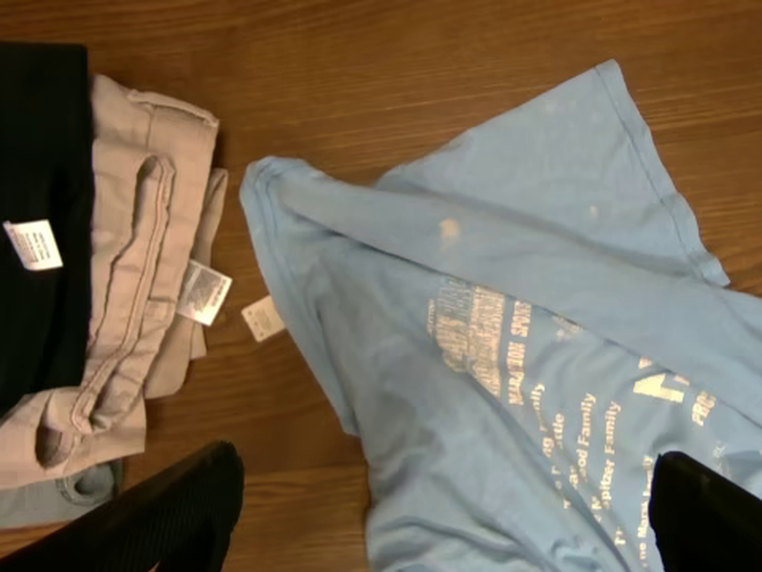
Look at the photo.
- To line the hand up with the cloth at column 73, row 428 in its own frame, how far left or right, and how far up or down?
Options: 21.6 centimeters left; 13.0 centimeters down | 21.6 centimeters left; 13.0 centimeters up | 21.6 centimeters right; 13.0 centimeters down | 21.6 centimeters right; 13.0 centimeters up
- 21.6 centimeters left; 13.0 centimeters down
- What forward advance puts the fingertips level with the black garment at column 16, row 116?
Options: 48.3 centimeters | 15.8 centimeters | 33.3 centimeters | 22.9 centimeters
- 22.9 centimeters
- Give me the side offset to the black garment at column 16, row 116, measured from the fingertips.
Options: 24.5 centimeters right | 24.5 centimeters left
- 24.5 centimeters left
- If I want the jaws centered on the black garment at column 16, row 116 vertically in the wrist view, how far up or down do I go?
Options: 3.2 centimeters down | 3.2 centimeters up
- 3.2 centimeters up
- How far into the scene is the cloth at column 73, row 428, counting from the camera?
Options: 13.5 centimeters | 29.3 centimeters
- 29.3 centimeters
